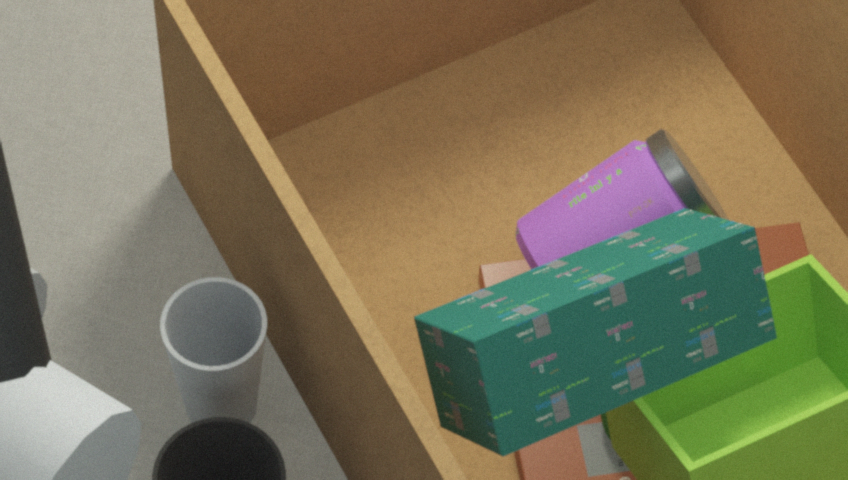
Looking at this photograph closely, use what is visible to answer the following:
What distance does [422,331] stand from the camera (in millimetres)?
1446

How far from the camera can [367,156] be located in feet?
5.75

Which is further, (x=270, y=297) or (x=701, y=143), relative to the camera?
(x=701, y=143)

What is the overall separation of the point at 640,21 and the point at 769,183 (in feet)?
0.53

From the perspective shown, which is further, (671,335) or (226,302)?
(226,302)

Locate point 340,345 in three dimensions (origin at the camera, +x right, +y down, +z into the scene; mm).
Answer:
(-50, 63, 1490)

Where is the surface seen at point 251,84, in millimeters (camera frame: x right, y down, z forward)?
(-116, -105, 1690)

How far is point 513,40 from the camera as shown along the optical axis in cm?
180.7

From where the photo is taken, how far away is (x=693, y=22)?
182.0 cm

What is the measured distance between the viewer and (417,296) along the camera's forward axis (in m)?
1.70

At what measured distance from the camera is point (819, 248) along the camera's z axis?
5.659ft

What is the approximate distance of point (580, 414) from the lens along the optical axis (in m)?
1.43

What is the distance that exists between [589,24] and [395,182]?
196mm

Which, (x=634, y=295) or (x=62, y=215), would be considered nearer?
(x=634, y=295)

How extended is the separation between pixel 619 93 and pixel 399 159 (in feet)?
0.55

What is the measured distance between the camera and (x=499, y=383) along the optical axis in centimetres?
139.9

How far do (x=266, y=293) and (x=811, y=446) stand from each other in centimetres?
37.3

